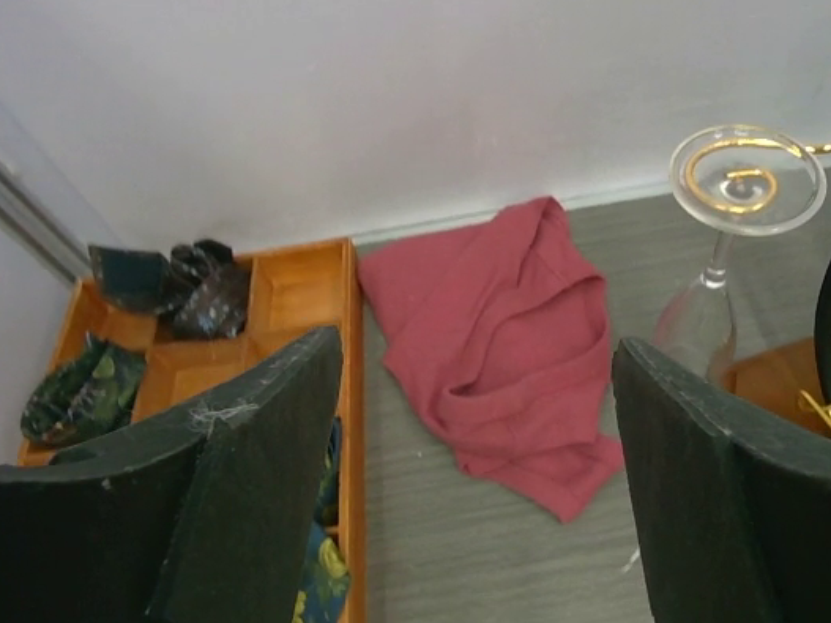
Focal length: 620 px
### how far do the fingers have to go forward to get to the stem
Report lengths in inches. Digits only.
5.3

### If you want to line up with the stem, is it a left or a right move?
right

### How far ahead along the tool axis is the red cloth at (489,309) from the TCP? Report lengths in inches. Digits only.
9.0

